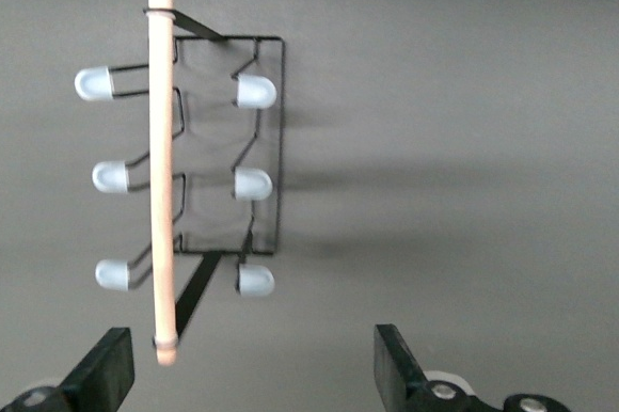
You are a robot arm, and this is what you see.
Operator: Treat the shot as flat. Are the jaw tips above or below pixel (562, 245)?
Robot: below
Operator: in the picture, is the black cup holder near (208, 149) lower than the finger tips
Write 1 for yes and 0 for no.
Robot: 0
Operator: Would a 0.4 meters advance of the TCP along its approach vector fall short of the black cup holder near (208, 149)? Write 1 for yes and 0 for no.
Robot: 0
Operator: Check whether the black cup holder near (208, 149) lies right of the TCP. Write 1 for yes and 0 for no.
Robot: 0
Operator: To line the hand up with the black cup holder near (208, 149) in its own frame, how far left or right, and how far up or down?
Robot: left: 0.066 meters, up: 0.087 meters
